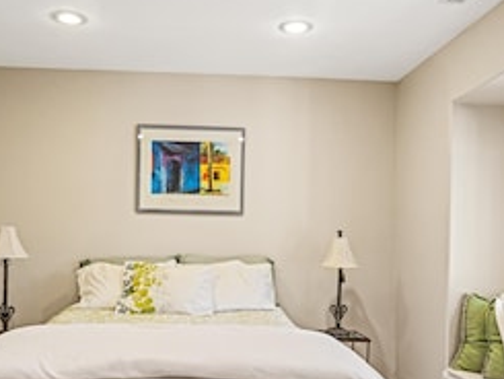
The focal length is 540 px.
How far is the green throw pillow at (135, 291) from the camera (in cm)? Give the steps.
Edges: (138, 261), (138, 314)
Actual size: about 33.6 cm
Apparent size = 314 - 261 = 53 px
Depth = focal length * actual size / apparent size = 540 * 33.6 / 53 = 342.3 cm
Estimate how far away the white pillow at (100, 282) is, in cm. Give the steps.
Edges: (76, 285), (122, 285)
Actual size: about 30.4 cm
Apparent size = 122 - 76 = 46 px
Depth = focal length * actual size / apparent size = 540 * 30.4 / 46 = 356.9 cm
